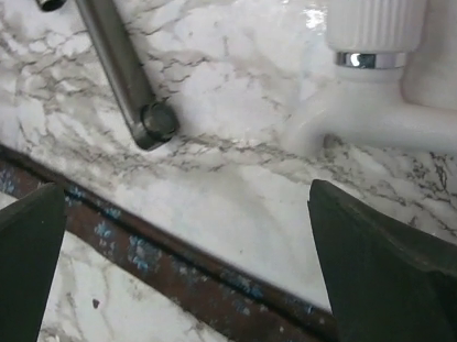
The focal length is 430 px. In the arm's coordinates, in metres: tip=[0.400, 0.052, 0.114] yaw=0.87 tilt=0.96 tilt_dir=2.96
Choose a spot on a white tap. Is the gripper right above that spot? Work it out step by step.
White tap: at (377, 77)
Spot straight below the gripper: (297, 158)
Offset right in the image ≈ 0.045 m
Offset up in the image ≈ 0.039 m
Image right, in the arm's axes = (cos(yaw), sin(yaw)) = (cos(0.87), sin(0.87)) = (0.645, 0.764)
Image up, in the arm's axes = (-sin(yaw), cos(yaw)) = (-0.764, 0.645)
Move = offset right × image right + offset up × image up = 0.045 × (0.645, 0.764) + 0.039 × (-0.764, 0.645) = (-0.001, 0.060) m
Target = tip + move = (0.400, 0.052) + (-0.001, 0.060) = (0.399, 0.112) m
Length of the move = √((-0.001)² + 0.060²) = 0.060 m
Lined up (within 0.02 m)? 0.060 ≥ 0.02, so no
